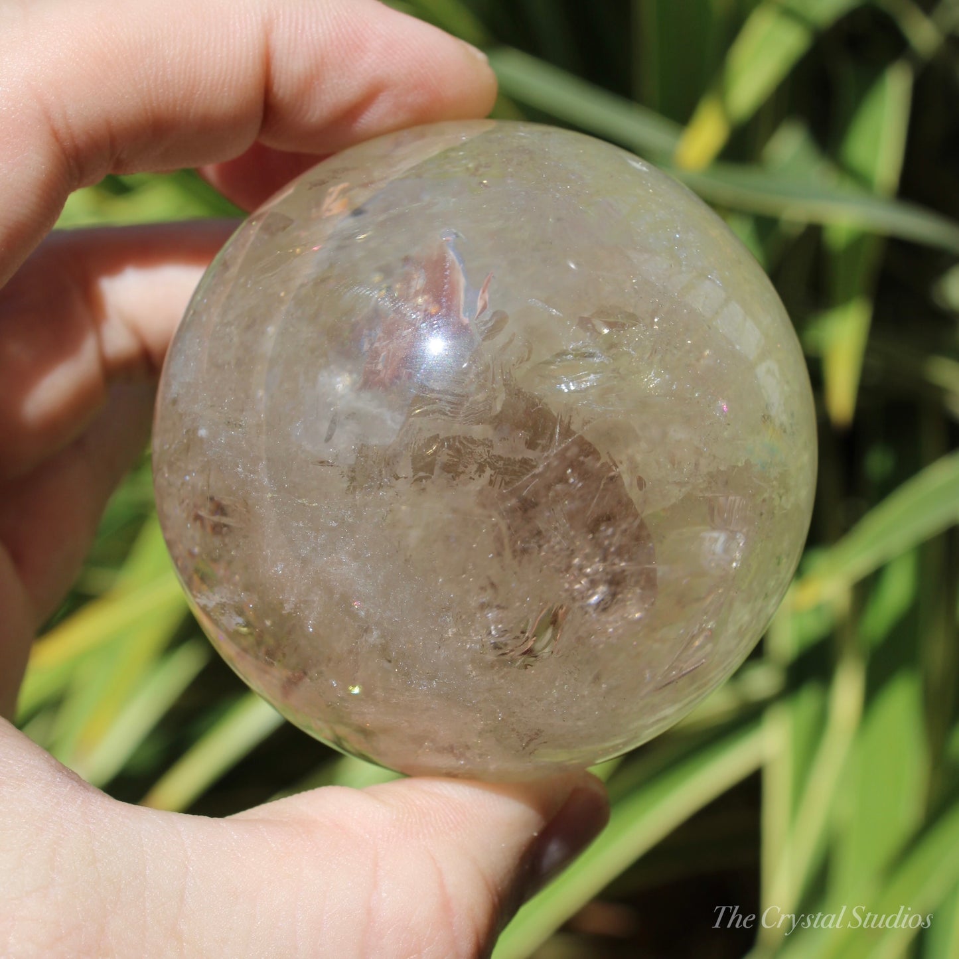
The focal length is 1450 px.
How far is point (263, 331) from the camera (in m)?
0.148
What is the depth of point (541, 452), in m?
0.140
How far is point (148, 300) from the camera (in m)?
0.195
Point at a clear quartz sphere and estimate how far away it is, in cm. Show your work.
Pixel: (484, 452)
Opposite edges: (158, 500), (810, 399)
Apparent span = √((810 − 158)² + (500 − 399)²) = 660 px
True span ≈ 6.6 cm
Depth = focal length × true span / apparent span = 1450 × 6.6 / 660 = 14.5 cm
